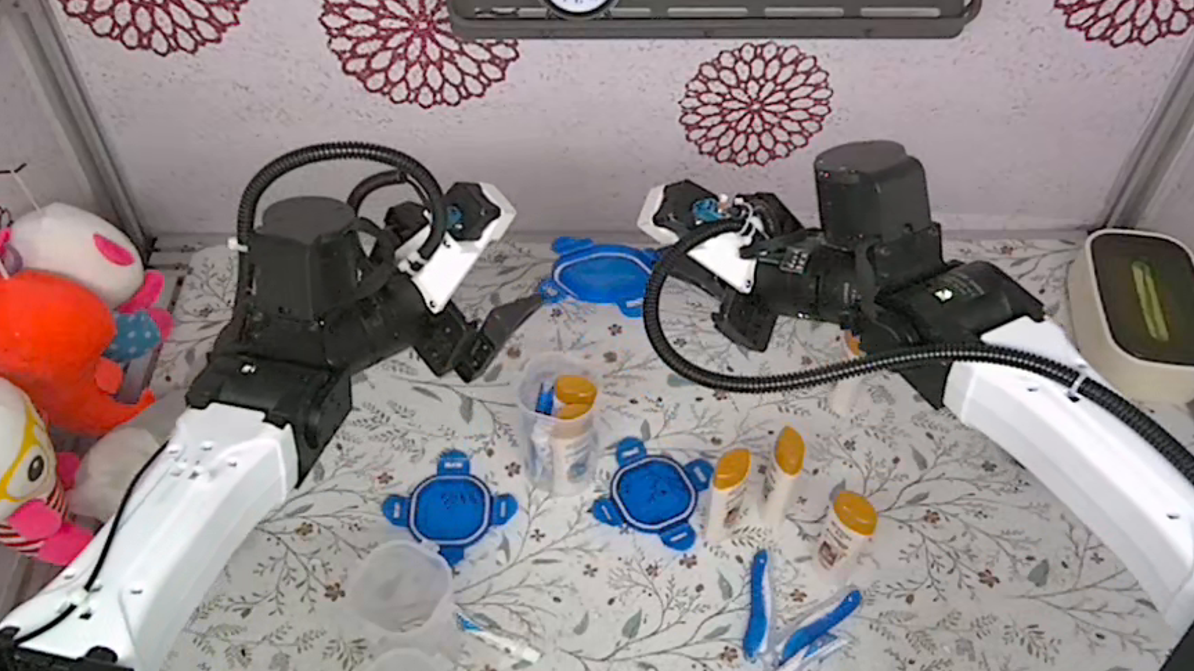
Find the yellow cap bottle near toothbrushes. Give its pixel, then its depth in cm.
(792, 444), 92.3 cm
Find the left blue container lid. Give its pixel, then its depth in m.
(454, 509), 1.012 m
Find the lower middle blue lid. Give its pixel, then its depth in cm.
(657, 494), 102.0 cm
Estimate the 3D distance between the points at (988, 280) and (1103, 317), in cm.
55.9
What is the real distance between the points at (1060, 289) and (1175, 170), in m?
0.180
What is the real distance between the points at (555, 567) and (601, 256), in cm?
33.5
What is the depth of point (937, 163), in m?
1.221
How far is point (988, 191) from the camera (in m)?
1.258
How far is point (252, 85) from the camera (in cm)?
111.8
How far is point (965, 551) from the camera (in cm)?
98.1
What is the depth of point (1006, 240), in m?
1.245
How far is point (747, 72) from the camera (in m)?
1.121
